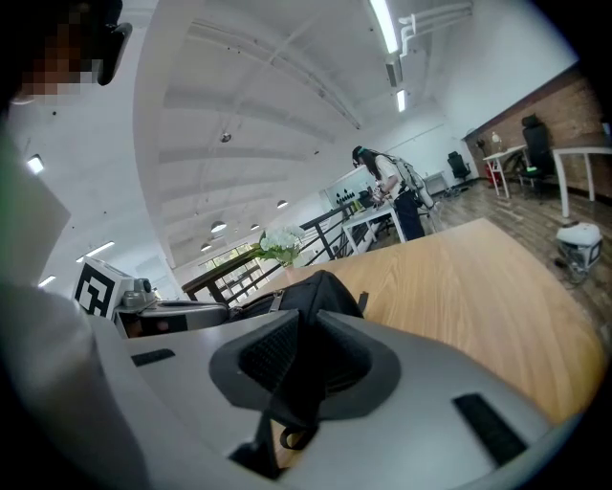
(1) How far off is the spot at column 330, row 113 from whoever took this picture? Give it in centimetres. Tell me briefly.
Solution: It's 328.1 centimetres away.
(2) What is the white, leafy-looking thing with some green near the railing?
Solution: It looks like a bunch of white flowers with green leaves.
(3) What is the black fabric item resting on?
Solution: It is resting on the wooden table.
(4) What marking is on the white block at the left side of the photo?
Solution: It has a black and white square marker pattern, like a printed tag.
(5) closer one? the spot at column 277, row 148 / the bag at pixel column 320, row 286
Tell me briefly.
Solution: That would be the bag at pixel column 320, row 286.
